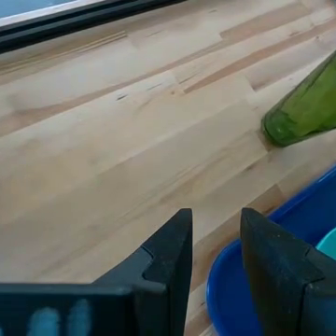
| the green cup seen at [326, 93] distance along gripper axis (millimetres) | 264 |
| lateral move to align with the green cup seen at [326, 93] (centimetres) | 14.5 right |
